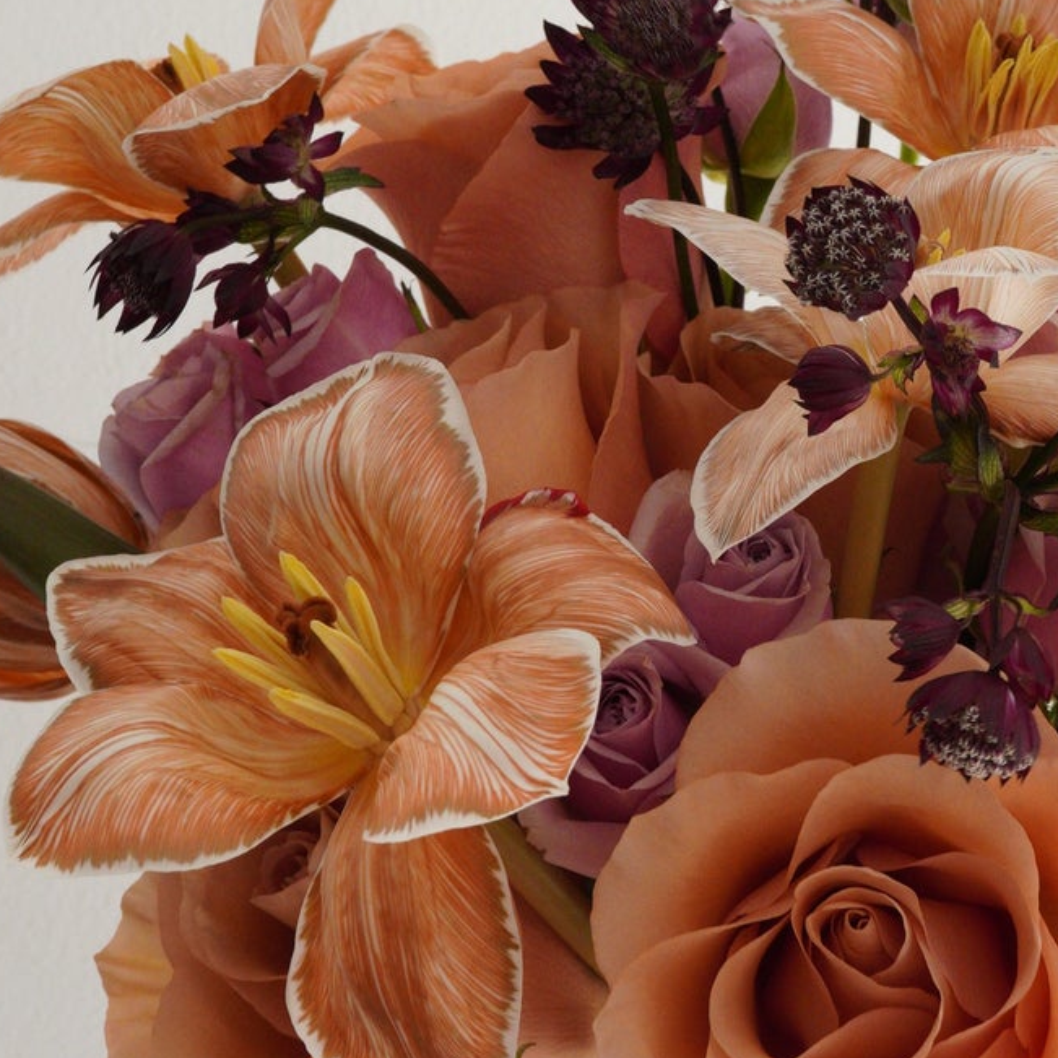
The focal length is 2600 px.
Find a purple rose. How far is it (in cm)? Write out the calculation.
Location: (242, 382)
Edges: (112, 478), (389, 277)
Size in the image = √((389 − 112)² + (478 − 277)²) = 342 px
Actual size ≈ 5.7 cm
Distance from the camera = focal length × actual size / size in the image = 2600 × 5.7 / 342 = 43.3 cm
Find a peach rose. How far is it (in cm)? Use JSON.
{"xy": [862, 1031], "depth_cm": 37.9}
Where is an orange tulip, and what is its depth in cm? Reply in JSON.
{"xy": [348, 714], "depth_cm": 39.4}
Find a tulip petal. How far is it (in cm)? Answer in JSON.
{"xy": [410, 984], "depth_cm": 36.9}
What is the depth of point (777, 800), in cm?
38.3
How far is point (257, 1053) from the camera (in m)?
0.422
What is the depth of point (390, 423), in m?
0.377
